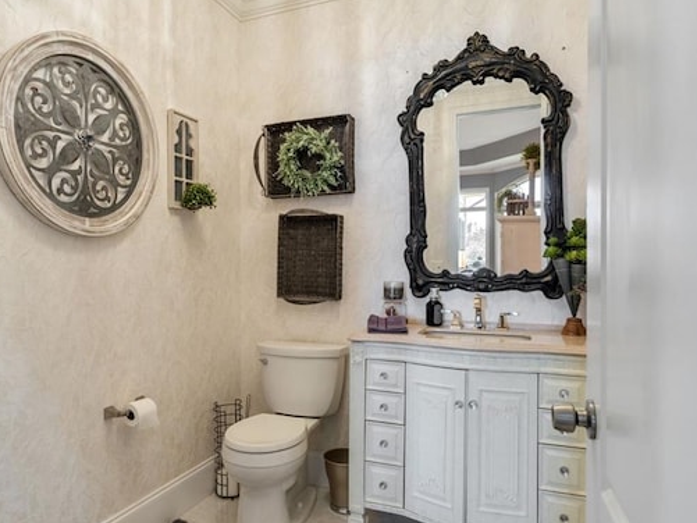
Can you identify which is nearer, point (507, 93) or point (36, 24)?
point (36, 24)

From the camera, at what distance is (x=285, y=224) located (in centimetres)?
270

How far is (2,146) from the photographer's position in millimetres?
1457

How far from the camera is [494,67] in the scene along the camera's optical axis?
7.74ft

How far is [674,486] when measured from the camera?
491 mm

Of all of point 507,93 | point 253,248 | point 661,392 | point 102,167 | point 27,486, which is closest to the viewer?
point 661,392

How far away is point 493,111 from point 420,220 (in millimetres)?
637

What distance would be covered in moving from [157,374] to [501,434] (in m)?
1.51

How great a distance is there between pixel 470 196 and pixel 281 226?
1051 millimetres

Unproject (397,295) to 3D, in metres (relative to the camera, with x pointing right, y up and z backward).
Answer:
(0.25, -0.18, -2.44)

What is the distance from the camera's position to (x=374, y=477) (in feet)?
6.65

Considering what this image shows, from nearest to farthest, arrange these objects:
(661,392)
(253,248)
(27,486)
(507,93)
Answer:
1. (661,392)
2. (27,486)
3. (507,93)
4. (253,248)

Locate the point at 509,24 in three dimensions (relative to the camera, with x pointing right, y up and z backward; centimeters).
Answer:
(78, 116, -237)

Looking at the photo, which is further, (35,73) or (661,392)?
(35,73)

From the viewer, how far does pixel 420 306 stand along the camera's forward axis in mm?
2484

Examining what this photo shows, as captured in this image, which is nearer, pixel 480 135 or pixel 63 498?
pixel 63 498

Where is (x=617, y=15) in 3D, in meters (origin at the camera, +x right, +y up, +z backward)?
(0.39, 0.35, -0.71)

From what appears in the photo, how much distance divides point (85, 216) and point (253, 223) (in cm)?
115

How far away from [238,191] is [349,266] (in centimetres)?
83

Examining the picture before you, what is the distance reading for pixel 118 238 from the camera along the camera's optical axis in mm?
1936

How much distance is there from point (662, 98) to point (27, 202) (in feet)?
5.75

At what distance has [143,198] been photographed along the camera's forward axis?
2.04m

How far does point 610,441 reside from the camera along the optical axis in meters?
0.73
